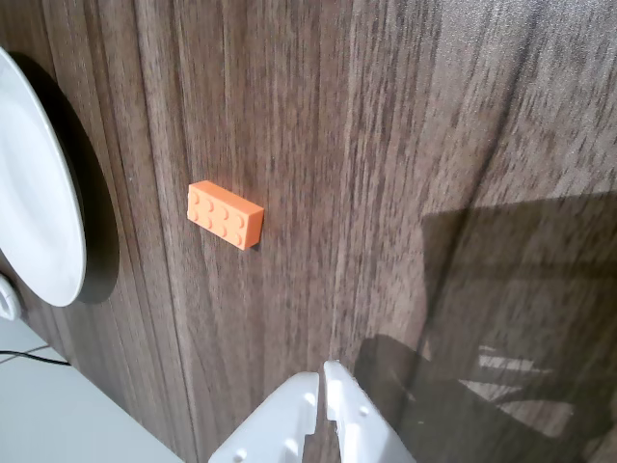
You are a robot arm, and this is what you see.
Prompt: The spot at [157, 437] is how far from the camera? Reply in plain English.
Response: I'd say 31.4 cm.

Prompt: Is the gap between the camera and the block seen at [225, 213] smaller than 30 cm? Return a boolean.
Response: true

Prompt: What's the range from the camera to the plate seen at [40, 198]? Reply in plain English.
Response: Around 25.7 cm.

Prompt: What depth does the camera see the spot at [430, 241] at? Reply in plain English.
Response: Maybe 11.2 cm.

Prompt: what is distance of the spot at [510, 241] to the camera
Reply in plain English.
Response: Somewhere near 10.0 cm.

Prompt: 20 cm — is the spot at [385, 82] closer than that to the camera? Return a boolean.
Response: true

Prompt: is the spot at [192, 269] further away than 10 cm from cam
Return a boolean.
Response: true

